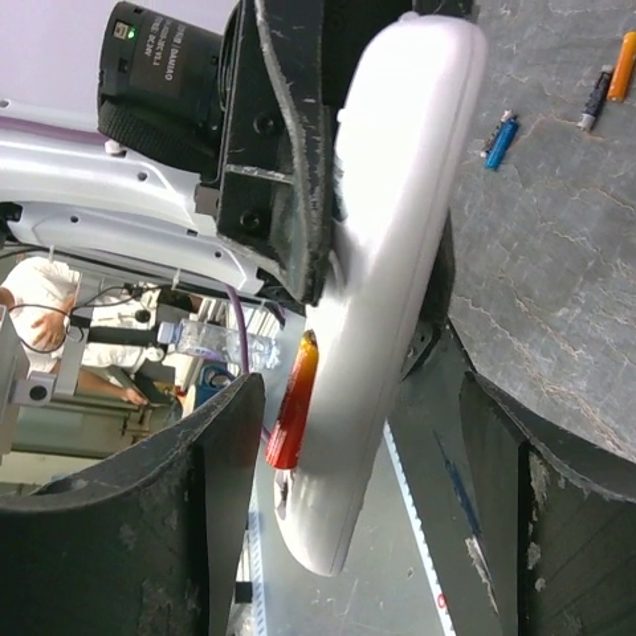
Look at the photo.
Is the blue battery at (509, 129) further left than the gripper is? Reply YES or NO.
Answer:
NO
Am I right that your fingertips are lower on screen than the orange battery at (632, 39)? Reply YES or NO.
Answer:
YES
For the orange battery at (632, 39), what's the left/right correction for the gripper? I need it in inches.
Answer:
7.0 inches to the right
